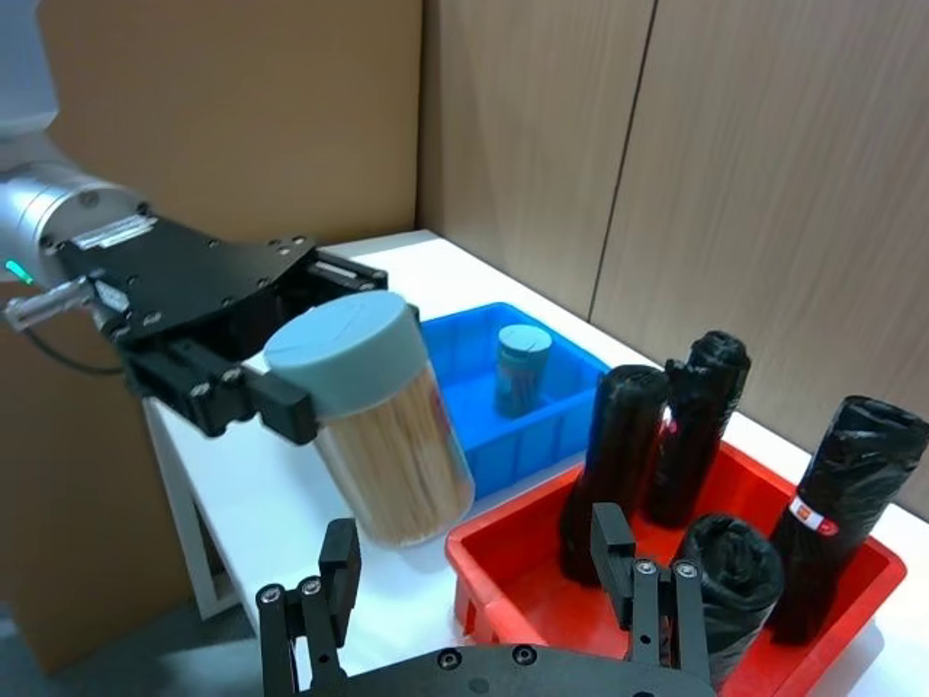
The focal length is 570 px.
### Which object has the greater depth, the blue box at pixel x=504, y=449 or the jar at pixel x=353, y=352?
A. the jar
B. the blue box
B

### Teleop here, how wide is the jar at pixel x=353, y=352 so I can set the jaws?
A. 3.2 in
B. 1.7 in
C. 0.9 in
B

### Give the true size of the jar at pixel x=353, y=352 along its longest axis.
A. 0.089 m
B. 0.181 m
A

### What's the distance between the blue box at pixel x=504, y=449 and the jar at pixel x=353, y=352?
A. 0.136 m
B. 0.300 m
B

